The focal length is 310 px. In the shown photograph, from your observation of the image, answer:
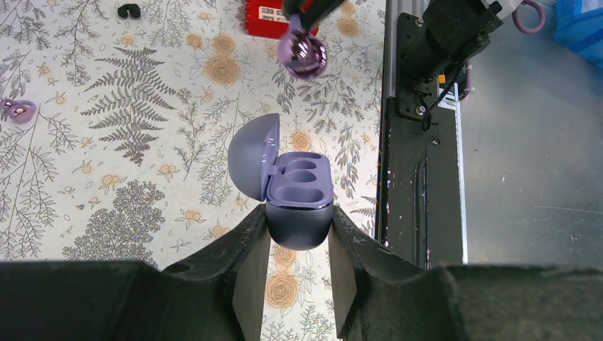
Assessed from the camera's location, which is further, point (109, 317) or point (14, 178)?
point (14, 178)

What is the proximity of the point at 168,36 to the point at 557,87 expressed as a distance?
700mm

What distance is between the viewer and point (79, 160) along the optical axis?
0.33 m

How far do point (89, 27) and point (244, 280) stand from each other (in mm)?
448

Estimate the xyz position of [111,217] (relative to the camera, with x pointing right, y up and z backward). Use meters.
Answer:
(-0.205, -0.046, -0.324)

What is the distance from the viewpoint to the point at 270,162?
131 mm

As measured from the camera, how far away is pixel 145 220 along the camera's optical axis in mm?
332

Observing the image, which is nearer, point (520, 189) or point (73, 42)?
point (73, 42)

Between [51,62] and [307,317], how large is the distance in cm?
41.9

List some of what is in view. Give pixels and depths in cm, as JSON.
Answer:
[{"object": "charging case", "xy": [299, 202], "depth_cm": 12.2}]

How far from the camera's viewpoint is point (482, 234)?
44.4 centimetres

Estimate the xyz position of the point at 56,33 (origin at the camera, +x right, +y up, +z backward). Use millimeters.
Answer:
(-295, 168, -362)

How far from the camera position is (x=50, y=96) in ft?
1.12

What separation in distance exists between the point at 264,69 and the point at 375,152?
194 millimetres

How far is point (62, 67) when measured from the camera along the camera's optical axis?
353 mm

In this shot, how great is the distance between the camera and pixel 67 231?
1.015 feet

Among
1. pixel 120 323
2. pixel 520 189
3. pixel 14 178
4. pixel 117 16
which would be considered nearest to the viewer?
pixel 120 323

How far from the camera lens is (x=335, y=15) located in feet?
1.60
